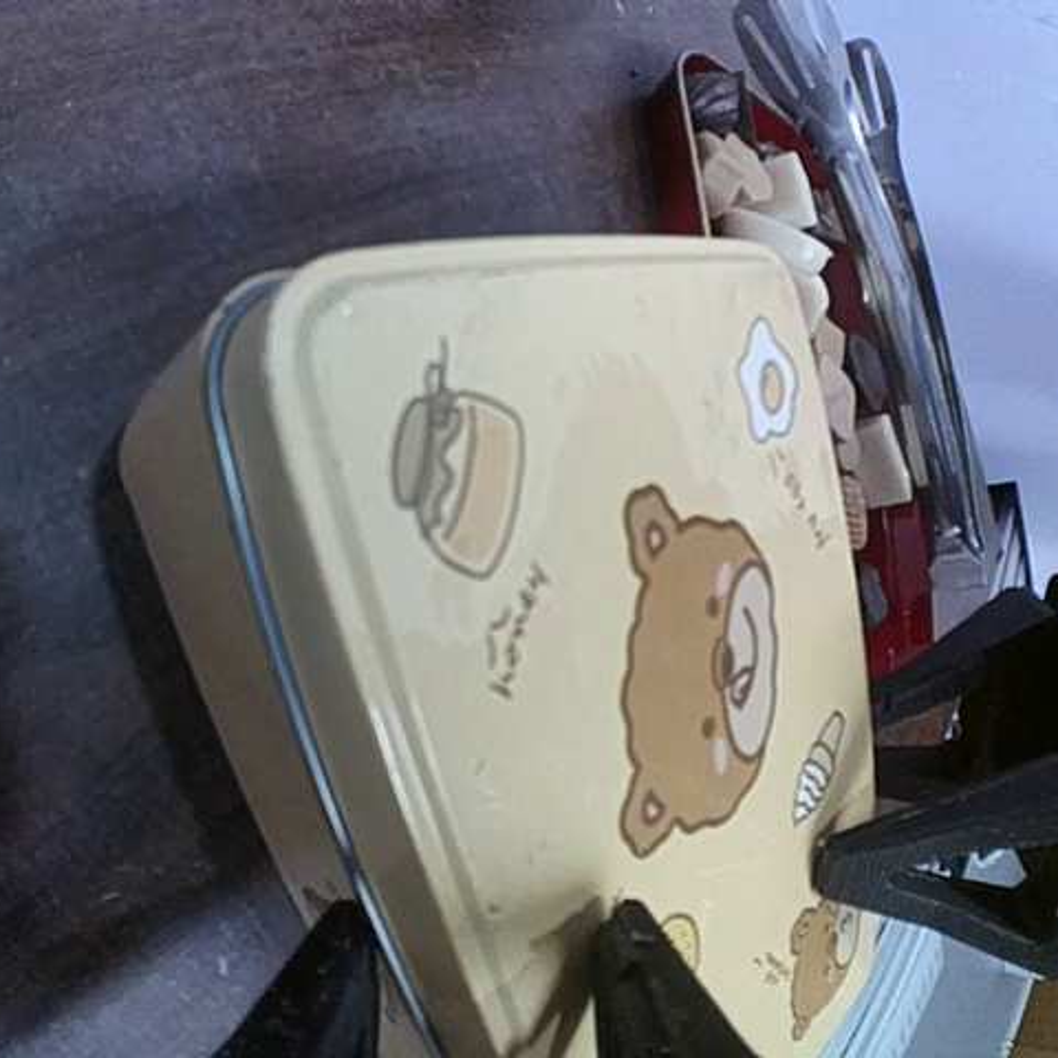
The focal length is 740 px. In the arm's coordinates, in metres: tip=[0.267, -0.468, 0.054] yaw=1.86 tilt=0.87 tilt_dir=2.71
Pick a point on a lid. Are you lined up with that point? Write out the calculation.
Lid: pixel (591, 554)
Spot straight below the gripper: (486, 936)
Offset right in the image ≈ 0.004 m
Offset up in the image ≈ 0.052 m
Image right, in the arm's axes = (cos(yaw), sin(yaw)) = (cos(1.86), sin(1.86)) = (-0.285, 0.958)
Image up, in the arm's axes = (-sin(yaw), cos(yaw)) = (-0.958, -0.285)
Move = offset right × image right + offset up × image up = 0.004 × (-0.285, 0.958) + 0.052 × (-0.958, -0.285) = (-0.051, -0.011) m
New position = tip + move = (0.267, -0.468) + (-0.051, -0.011) = (0.216, -0.479) m
Length of the move = √((-0.051)² + (-0.011)²) = 0.052 m
Lined up (within 0.02 m)? 0.052 ≥ 0.02, so no
